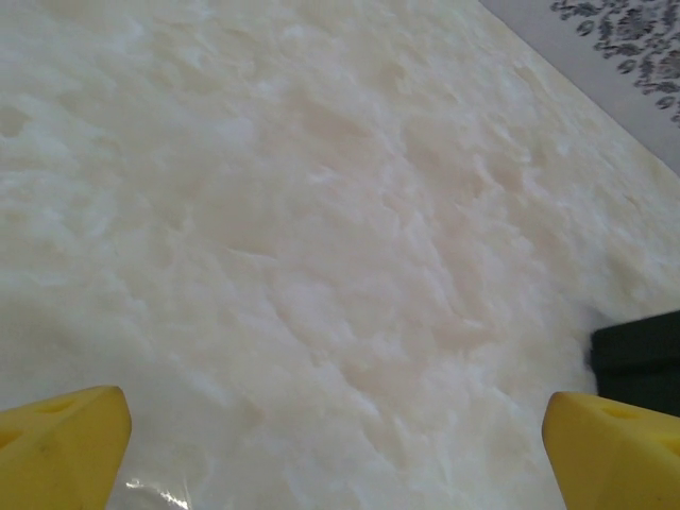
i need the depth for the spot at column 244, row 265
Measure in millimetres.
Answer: It's roughly 185 millimetres from the lens.
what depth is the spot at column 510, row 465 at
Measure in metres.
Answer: 0.210 metres or so.
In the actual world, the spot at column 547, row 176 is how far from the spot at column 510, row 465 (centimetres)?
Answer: They're about 22.9 centimetres apart.
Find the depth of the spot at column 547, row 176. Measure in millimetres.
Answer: Somewhere near 337 millimetres.
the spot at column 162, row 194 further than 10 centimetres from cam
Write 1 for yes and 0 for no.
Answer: 1
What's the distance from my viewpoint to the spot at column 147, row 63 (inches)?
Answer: I'd estimate 7.9 inches.
